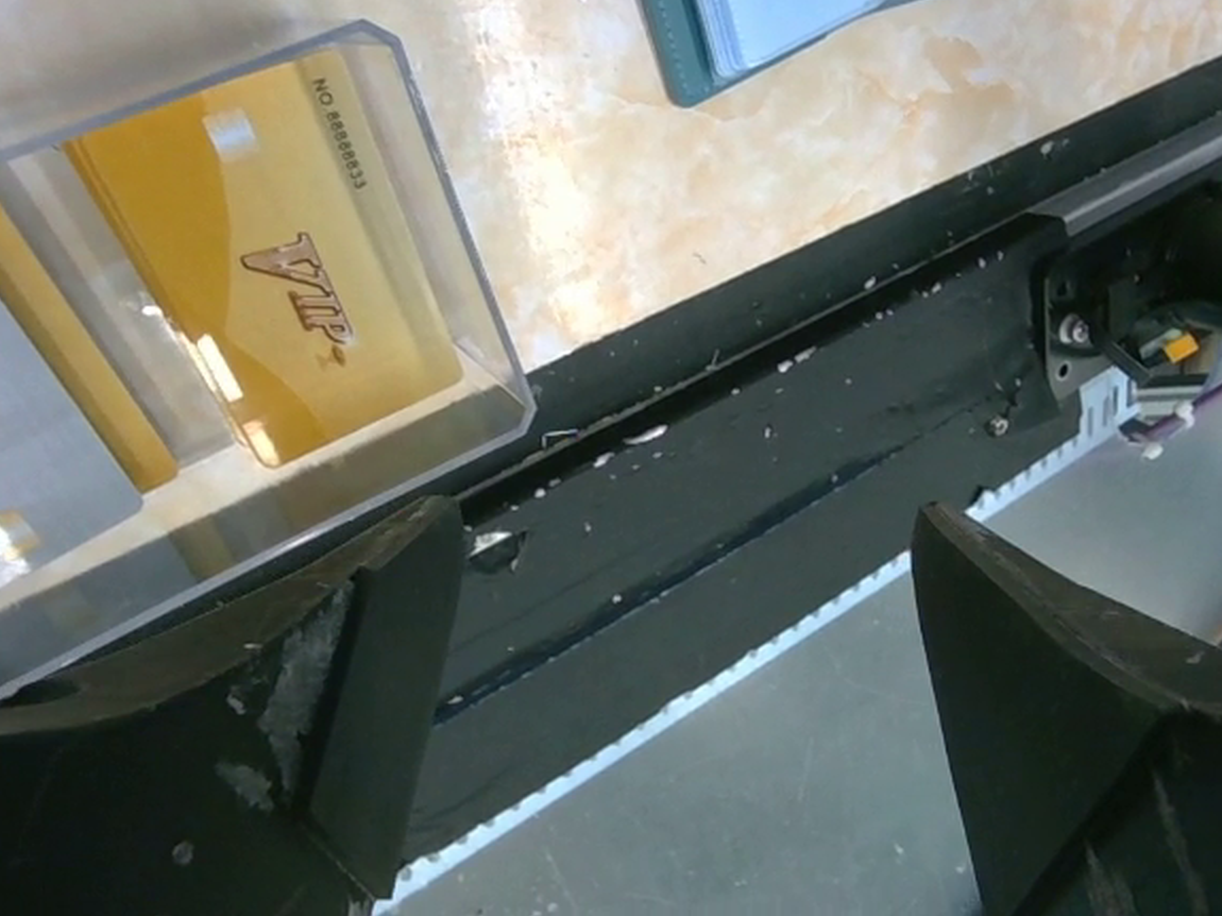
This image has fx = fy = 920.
check: width of the yellow-orange VIP credit card at (x=236, y=179) < 7.9 centimetres?
yes
So how long's the yellow-orange VIP credit card at (x=236, y=179)? I need it in centimetres. Tell me briefly.
Estimated 8.4 centimetres.
What's the z-distance of the yellow-orange VIP credit card at (x=236, y=179) from the camera? I need it in centimetres. Tell me briefly.
Approximately 19.7 centimetres.
